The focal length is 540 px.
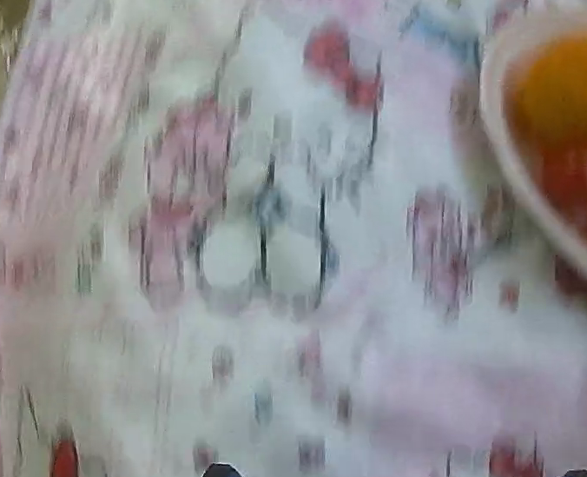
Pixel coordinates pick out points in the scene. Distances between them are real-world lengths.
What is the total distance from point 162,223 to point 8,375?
110 mm

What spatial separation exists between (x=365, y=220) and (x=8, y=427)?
0.186m

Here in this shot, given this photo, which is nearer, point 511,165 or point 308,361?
point 308,361

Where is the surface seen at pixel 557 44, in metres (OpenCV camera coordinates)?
(0.118, -0.098, 0.221)

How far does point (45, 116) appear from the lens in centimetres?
25.4

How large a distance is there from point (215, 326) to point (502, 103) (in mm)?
162

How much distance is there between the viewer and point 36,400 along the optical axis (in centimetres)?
19.9

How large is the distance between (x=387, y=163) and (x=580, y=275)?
0.098 meters

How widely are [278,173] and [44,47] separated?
0.556 feet

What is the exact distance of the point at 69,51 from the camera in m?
0.264

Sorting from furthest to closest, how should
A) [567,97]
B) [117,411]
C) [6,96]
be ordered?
[6,96], [567,97], [117,411]

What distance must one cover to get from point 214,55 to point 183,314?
114 mm

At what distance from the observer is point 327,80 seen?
22.7 cm

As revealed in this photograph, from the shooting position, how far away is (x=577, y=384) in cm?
19.1

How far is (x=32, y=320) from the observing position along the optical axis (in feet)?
0.717

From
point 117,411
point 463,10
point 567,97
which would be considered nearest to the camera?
point 117,411

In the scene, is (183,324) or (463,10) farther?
(463,10)

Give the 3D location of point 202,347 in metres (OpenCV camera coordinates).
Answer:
(-0.032, 0.036, 0.179)

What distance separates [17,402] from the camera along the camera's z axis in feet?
0.690

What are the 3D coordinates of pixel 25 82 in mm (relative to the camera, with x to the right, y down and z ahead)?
(-147, -89, 258)

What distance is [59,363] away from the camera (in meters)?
0.192

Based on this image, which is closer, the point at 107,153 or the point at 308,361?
the point at 308,361

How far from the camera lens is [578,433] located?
0.182 meters
